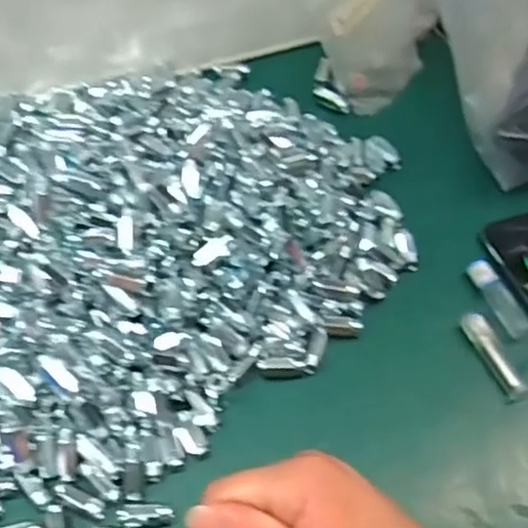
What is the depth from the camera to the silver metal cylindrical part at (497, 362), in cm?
39.9
